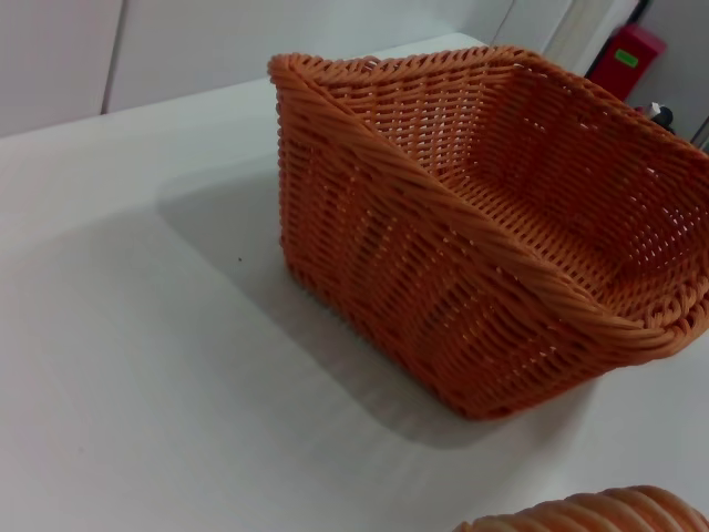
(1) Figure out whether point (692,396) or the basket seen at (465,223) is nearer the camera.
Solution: basket seen at (465,223)
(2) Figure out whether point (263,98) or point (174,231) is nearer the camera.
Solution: point (174,231)
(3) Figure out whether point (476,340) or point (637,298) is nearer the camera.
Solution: point (476,340)
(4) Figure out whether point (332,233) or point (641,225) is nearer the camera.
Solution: point (332,233)
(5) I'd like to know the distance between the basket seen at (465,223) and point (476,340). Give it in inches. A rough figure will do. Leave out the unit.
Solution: 2
